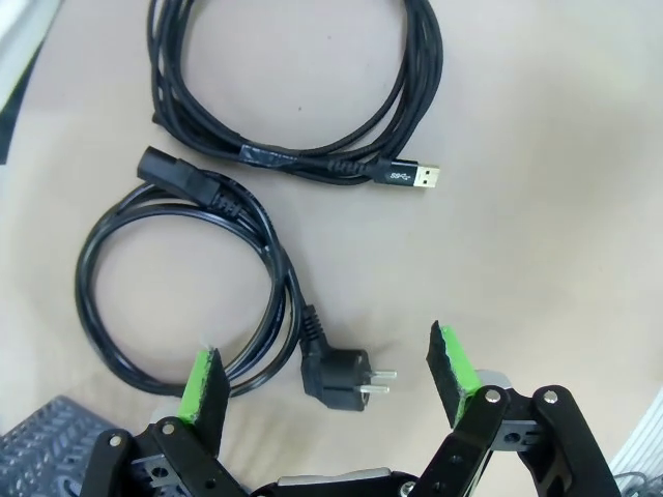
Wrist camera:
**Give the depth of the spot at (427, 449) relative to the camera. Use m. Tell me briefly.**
Approximately 0.246 m.

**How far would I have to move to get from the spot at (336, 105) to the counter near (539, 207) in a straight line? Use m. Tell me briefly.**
0.138 m

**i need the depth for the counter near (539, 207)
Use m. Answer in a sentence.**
I'd say 0.208 m.

